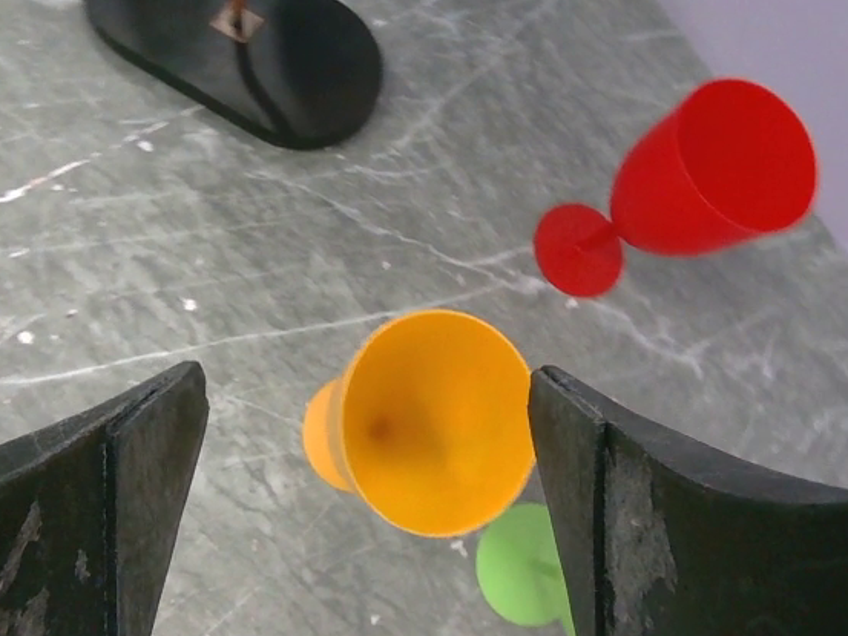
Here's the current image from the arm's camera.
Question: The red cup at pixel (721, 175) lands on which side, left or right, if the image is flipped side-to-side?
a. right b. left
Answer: b

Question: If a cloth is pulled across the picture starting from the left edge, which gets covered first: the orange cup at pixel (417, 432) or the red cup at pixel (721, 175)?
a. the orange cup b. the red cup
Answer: a

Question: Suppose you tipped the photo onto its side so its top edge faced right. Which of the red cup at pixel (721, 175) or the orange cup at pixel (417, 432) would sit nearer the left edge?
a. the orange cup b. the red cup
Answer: a

